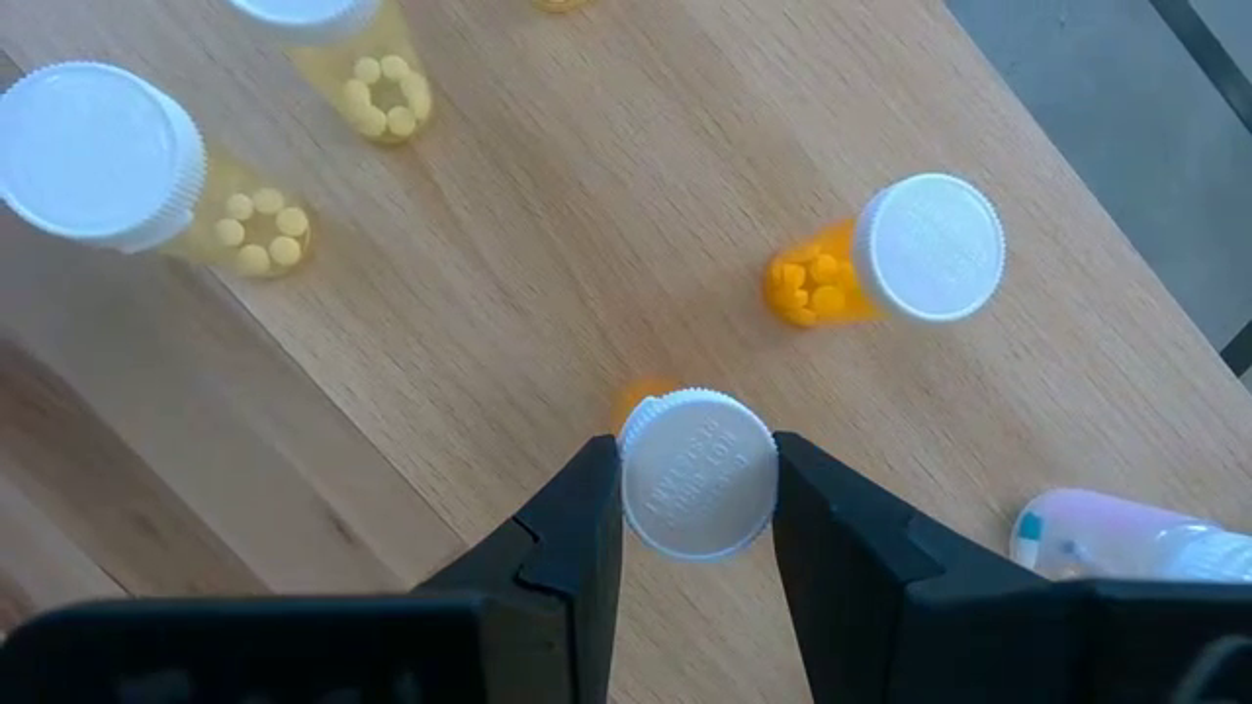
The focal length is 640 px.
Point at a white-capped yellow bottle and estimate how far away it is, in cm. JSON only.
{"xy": [315, 32], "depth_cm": 9.8}
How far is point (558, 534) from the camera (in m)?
0.070
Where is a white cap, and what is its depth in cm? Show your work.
Pixel: (102, 145)
Opposite edges: (103, 65), (103, 245)
Span in the image = 245 − 65 = 180 px
True span ≈ 2.6 cm
Distance = focal length × true span ÷ span in the image = 640 × 2.6 ÷ 180 = 9.2 cm
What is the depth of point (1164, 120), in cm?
133.2
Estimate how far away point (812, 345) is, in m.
0.172
